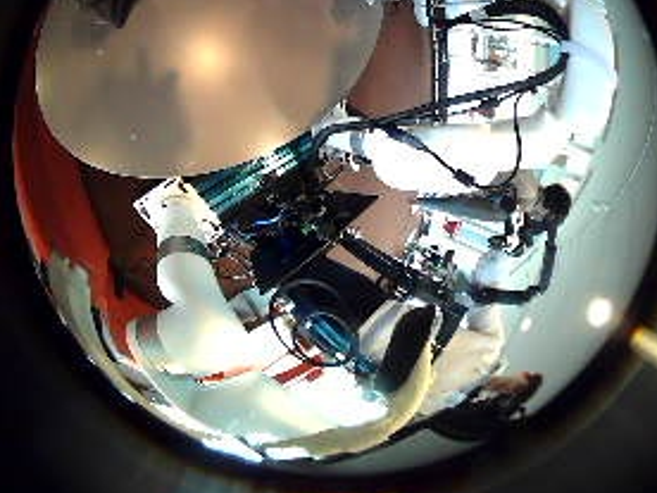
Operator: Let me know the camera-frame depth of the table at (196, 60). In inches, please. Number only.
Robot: 5.0
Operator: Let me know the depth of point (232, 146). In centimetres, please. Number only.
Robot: 26.0
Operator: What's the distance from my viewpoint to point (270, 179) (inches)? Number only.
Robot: 16.9
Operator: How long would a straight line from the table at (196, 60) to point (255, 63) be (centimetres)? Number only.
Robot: 10.1
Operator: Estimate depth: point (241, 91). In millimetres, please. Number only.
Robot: 200
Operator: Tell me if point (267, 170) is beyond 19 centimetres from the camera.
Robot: yes
